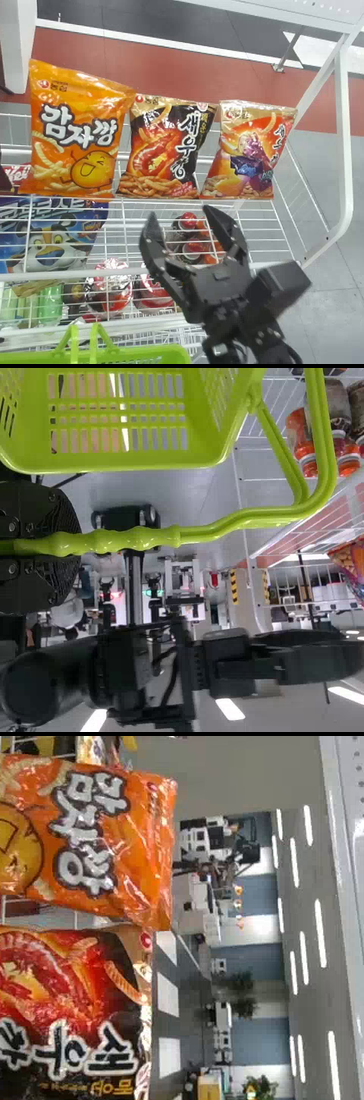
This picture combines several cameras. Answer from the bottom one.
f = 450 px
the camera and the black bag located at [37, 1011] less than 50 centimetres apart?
yep

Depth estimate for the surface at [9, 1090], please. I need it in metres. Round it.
approximately 0.33 metres

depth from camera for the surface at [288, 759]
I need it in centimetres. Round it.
approximately 207 centimetres

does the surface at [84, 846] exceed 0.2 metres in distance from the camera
yep

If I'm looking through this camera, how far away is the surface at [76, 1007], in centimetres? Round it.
approximately 35 centimetres

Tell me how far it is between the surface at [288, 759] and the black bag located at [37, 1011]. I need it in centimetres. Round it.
approximately 199 centimetres

